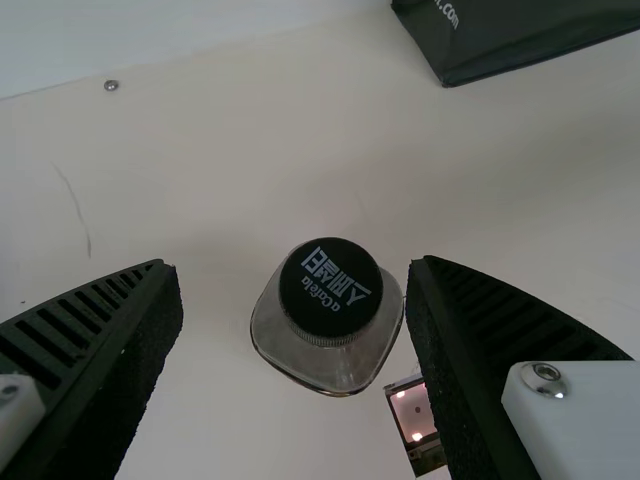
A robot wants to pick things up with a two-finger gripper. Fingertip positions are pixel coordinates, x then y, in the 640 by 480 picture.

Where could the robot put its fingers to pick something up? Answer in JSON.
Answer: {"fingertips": [[297, 243], [377, 406]]}

